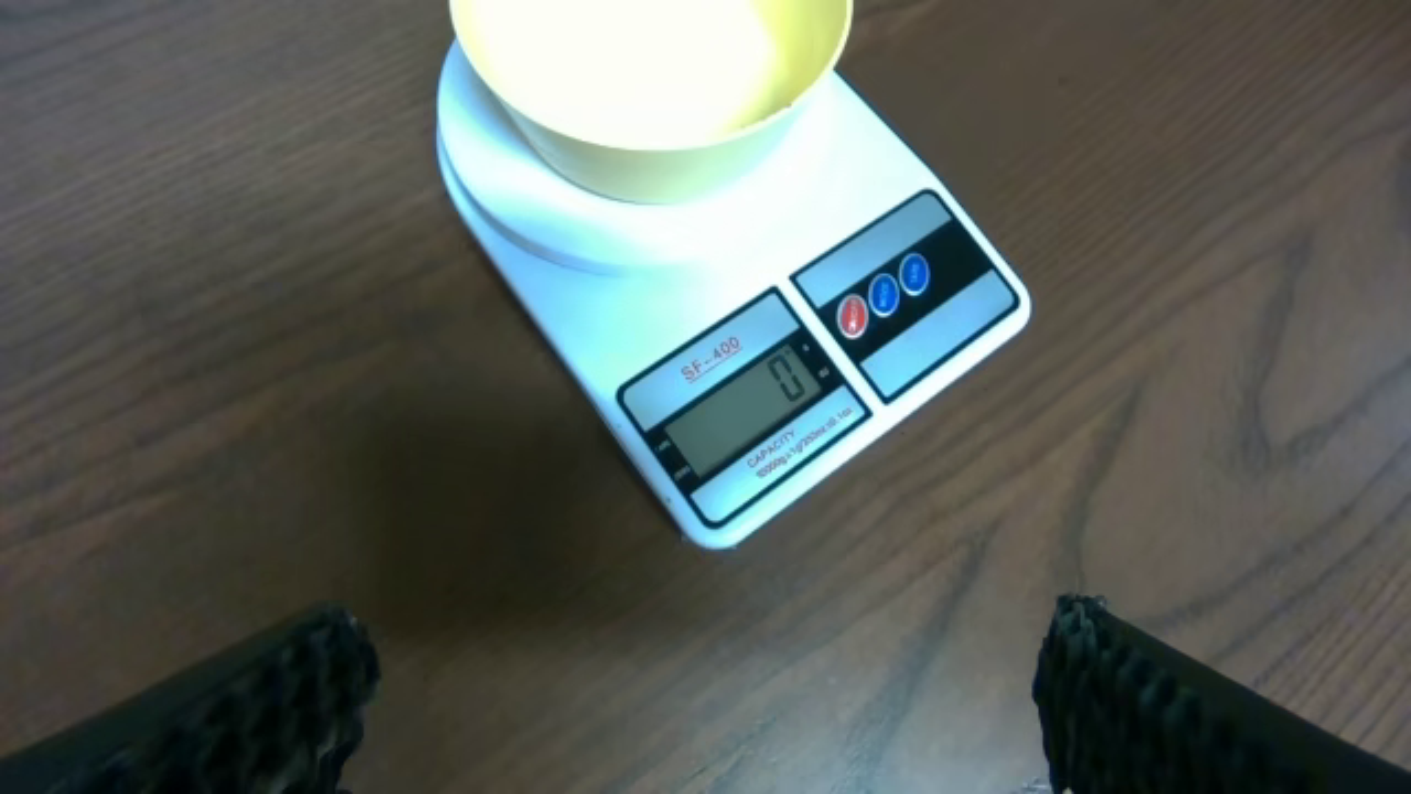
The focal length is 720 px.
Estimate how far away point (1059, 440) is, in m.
0.257
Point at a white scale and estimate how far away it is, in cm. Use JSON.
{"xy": [761, 316], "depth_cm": 24.4}
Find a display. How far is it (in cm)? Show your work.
Position in the image: (772, 389)
Edges: (682, 452), (803, 367)
Apparent size = √((803 - 682)² + (452 - 367)²) = 148 px
Actual size ≈ 5.0 cm
Depth = focal length × actual size / apparent size = 720 × 5.0 / 148 = 24.3 cm
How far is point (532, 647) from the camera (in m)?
0.224
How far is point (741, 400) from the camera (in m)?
0.236
